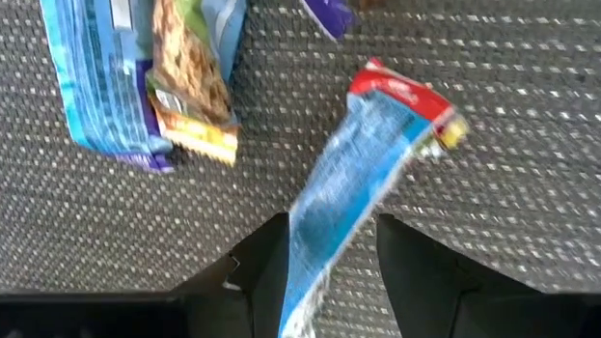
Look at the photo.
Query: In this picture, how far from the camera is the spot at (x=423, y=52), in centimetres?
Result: Maybe 10.4 cm.
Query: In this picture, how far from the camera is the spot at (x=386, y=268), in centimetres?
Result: Maybe 9.2 cm.
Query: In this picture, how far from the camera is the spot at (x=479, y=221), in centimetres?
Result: Maybe 12.1 cm.
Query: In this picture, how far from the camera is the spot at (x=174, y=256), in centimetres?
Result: Maybe 15.6 cm.
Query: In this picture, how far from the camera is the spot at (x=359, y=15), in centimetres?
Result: Maybe 10.4 cm.
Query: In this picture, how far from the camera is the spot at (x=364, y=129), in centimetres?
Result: Maybe 9.5 cm.
